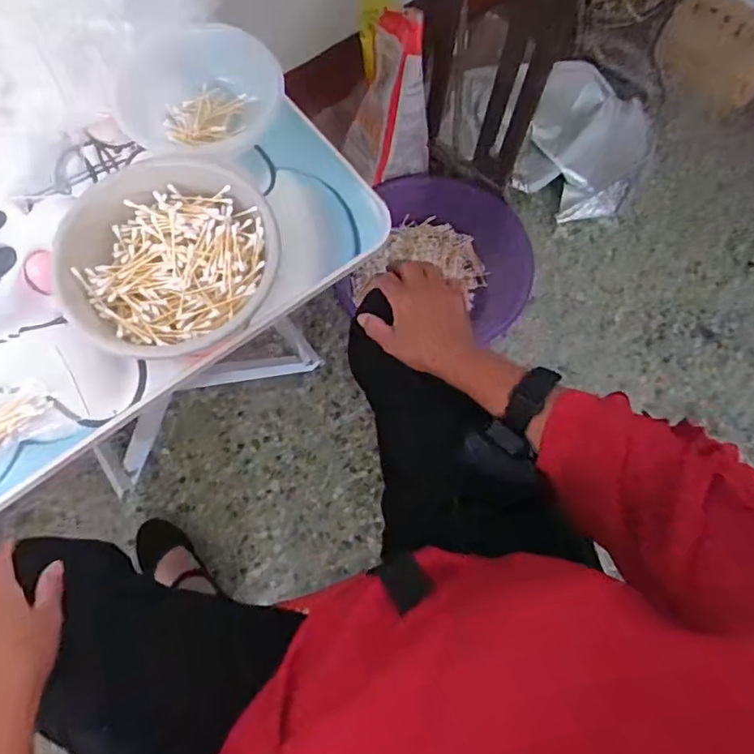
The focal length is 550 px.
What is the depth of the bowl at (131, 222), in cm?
50.5
